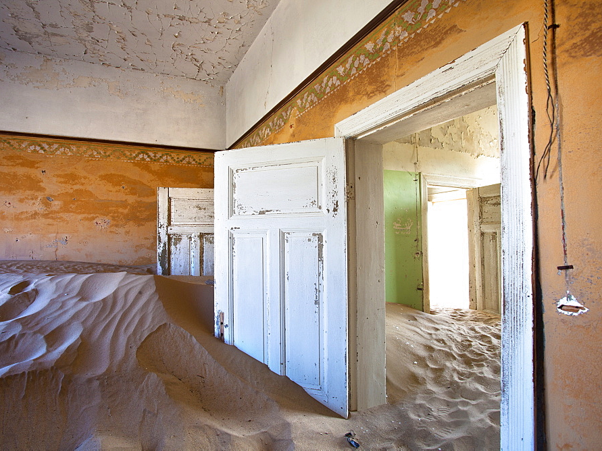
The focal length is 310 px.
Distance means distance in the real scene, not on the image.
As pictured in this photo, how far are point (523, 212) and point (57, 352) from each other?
249cm

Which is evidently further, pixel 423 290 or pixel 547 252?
pixel 423 290

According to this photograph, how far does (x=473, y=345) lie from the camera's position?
3.24 metres

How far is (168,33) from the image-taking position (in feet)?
12.2

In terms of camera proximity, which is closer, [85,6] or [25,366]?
[25,366]

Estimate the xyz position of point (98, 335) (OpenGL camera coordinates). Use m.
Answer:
(-1.35, -0.73, -2.05)

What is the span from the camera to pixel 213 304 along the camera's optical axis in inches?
108

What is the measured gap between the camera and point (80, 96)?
4359 mm

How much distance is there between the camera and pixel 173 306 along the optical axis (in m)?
2.49

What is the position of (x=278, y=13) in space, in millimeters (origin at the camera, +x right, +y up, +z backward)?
(-236, 2145, -3151)

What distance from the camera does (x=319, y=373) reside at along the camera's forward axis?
82.1 inches

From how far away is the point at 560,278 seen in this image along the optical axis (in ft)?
3.40

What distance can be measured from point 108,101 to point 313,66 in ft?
11.8

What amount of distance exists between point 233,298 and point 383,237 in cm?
122

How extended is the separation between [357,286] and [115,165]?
4239 millimetres

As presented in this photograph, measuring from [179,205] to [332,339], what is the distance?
3206 millimetres

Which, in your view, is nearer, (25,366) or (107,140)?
(25,366)

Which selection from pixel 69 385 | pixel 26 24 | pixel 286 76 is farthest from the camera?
pixel 26 24

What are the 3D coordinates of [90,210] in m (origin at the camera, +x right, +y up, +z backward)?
(-3.08, 0.22, -4.47)

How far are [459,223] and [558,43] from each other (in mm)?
9853

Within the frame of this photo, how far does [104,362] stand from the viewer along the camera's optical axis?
186 cm

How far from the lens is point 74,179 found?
4.41 metres

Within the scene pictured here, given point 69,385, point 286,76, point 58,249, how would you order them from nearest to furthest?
point 69,385
point 286,76
point 58,249
